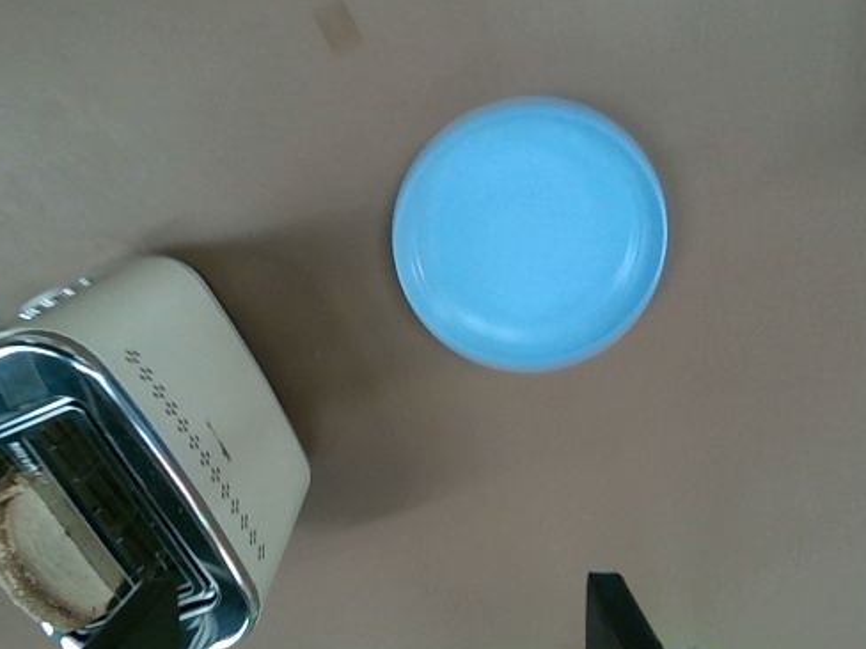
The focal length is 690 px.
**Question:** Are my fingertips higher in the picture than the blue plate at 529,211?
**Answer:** No.

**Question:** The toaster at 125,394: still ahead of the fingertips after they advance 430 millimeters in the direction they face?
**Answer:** no

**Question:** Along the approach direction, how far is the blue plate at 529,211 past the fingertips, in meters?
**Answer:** 0.359 meters in the pointing direction.

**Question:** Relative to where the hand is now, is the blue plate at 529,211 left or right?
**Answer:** My answer: right.

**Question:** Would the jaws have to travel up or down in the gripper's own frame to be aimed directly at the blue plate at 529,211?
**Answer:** You'd move up.

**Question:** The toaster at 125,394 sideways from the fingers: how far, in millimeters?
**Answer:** Should be 168 millimeters to the left.

